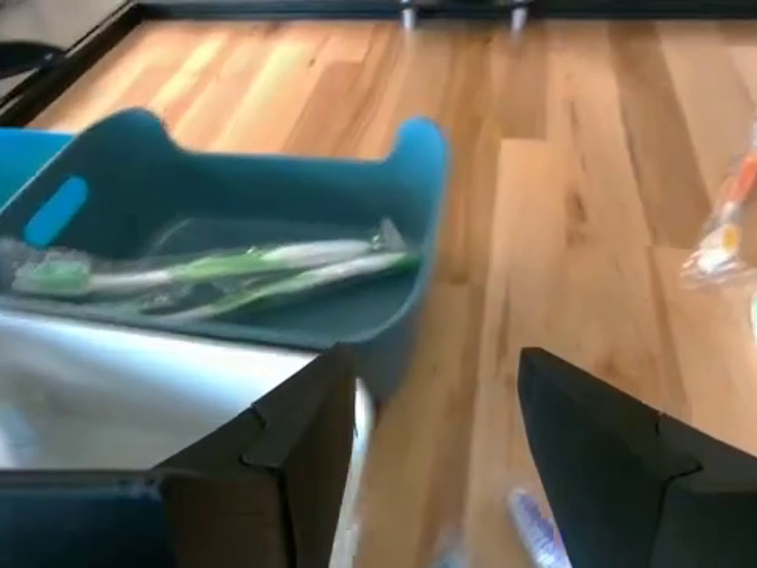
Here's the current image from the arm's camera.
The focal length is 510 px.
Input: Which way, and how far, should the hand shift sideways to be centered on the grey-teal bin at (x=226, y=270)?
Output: 0.100m left
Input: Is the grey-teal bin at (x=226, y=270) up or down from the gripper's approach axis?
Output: down
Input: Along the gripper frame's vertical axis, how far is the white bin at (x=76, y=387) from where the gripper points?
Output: 0.058m down
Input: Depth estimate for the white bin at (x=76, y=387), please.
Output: approximately 0.215m
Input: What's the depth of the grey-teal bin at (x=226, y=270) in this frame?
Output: approximately 0.272m
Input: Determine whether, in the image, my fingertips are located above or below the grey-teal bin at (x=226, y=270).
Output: below
